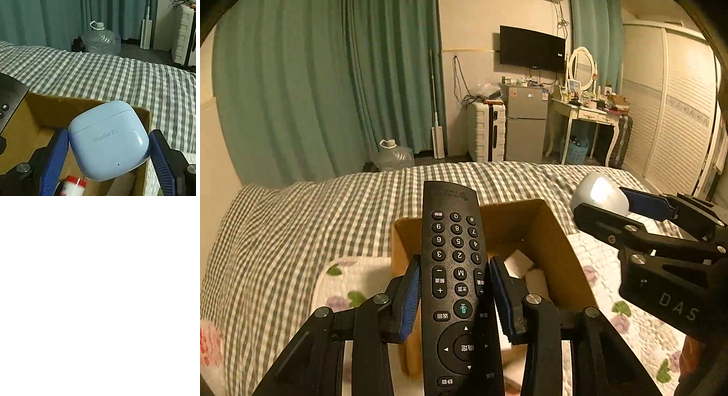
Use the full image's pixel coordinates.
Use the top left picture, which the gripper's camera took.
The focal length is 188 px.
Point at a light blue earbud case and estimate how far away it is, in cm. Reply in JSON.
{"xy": [109, 141], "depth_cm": 10.9}
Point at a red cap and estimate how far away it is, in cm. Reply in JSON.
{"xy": [75, 181], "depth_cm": 26.6}
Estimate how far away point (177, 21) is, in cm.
164.3
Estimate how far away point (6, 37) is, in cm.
118.4
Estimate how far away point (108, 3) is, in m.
2.093
